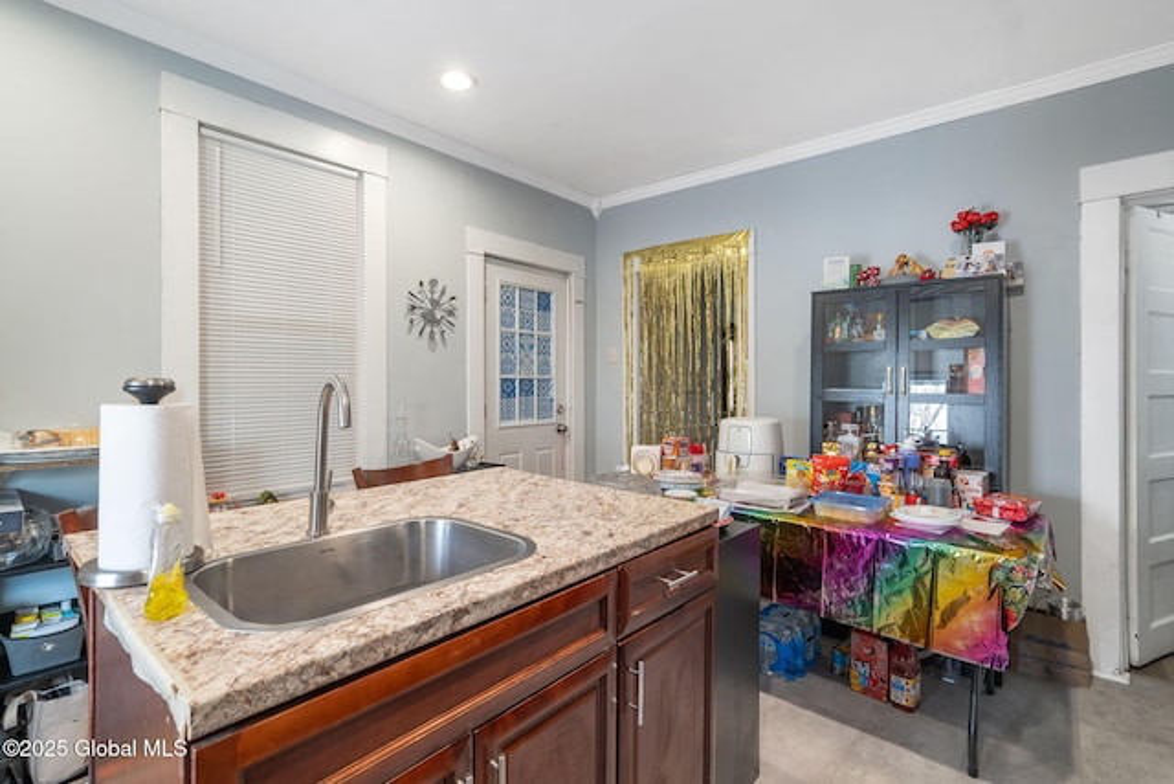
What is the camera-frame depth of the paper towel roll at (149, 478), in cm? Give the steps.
Opposite edges: (146, 404), (146, 569)
True size across the line of sight ≈ 26.2 cm
Apparent size = 569 − 404 = 165 px
Focal length ≈ 560 px
Distance from the camera = focal length × true size ÷ apparent size = 560 × 26.2 ÷ 165 = 88.9 cm
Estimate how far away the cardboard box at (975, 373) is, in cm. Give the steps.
Opposite edges: (975, 347), (975, 394)
True size across the line of sight ≈ 21.8 cm
Apparent size = 394 − 347 = 47 px
Distance from the camera = focal length × true size ÷ apparent size = 560 × 21.8 ÷ 47 = 259.7 cm
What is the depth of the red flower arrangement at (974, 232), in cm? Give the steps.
Opposite edges: (959, 238), (998, 211)
True size across the line of sight ≈ 22.9 cm
Apparent size = √((998 − 959)² + (238 − 211)²) = 47 px
Distance from the camera = focal length × true size ÷ apparent size = 560 × 22.9 ÷ 47 = 272.9 cm
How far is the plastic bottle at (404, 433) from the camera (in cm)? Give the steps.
Opposite edges: (398, 402), (406, 464)
True size across the line of sight ≈ 34.9 cm
Apparent size = √((406 − 398)² + (464 − 402)²) = 63 px
Distance from the camera = focal length × true size ÷ apparent size = 560 × 34.9 ÷ 63 = 310.2 cm
